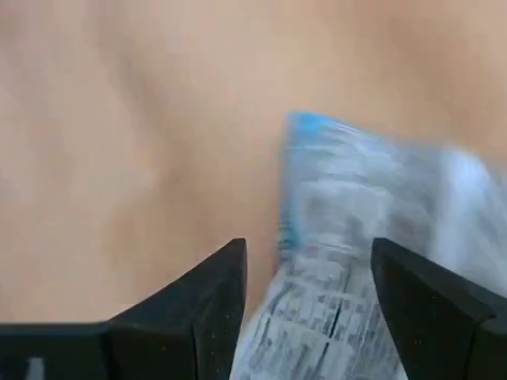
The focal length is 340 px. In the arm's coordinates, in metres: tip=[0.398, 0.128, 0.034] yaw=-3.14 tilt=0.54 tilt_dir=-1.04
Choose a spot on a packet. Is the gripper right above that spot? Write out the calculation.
Packet: at (421, 211)
Going straight down, the gripper lands at: (331, 244)
Error right in the picture ≈ 0.036 m
Error up in the picture ≈ 0.014 m
Picture right, in the arm's axes = (cos(yaw), sin(yaw)) = (cos(-3.14), sin(-3.14)) = (-1.000, -0.002)
Picture up, in the arm's axes = (-sin(yaw), cos(yaw)) = (0.002, -1.000)
Move = error right × picture right + error up × picture up = 0.036 × (-1.000, -0.002) + 0.014 × (0.002, -1.000) = (-0.036, -0.014) m
Target = tip + move = (0.398, 0.128) + (-0.036, -0.014) = (0.362, 0.114) m
Distance to move = √((-0.036)² + (-0.014)²) = 0.039 m
Lined up (within 0.02 m)? 0.039 ≥ 0.02, so no
